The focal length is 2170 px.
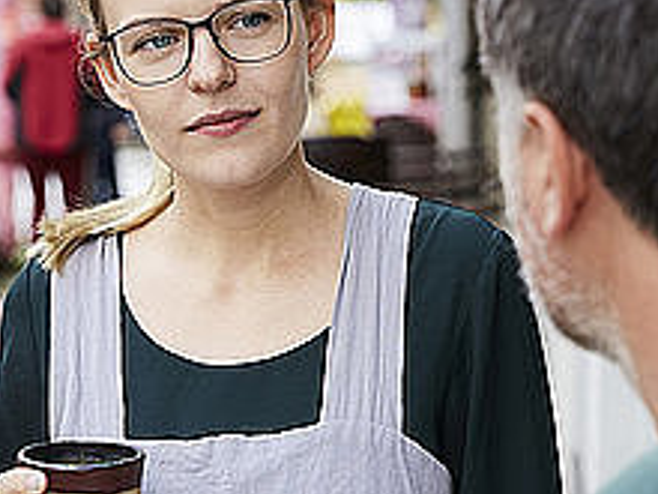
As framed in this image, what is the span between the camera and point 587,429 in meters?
5.79

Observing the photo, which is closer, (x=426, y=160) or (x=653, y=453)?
(x=653, y=453)

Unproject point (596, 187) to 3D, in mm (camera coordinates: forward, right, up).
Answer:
(1195, 148, 33)

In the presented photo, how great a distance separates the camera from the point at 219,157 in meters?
2.10

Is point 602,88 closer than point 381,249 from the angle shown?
Yes

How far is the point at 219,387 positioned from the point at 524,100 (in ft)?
2.92

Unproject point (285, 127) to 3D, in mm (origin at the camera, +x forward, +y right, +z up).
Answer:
(2127, -42, 117)

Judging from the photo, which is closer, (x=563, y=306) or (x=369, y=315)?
(x=563, y=306)

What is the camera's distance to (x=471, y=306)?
2.09 meters

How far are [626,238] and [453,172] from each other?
31.8 ft

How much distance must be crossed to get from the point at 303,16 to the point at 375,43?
26.1m

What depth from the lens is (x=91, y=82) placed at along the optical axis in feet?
7.41

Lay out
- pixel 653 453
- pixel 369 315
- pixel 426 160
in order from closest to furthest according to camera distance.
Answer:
pixel 653 453
pixel 369 315
pixel 426 160

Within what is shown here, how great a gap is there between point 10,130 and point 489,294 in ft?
42.4

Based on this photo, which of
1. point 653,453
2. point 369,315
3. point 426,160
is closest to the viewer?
point 653,453

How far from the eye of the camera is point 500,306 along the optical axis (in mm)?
2109

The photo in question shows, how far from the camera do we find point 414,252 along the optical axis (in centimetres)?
212

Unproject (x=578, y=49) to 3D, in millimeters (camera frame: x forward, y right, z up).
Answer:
(1163, 134, 106)

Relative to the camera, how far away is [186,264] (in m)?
2.15

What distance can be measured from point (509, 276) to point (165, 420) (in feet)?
1.19

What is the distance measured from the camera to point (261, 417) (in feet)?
6.69

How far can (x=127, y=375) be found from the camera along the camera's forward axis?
6.82 ft

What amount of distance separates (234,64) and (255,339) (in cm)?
27
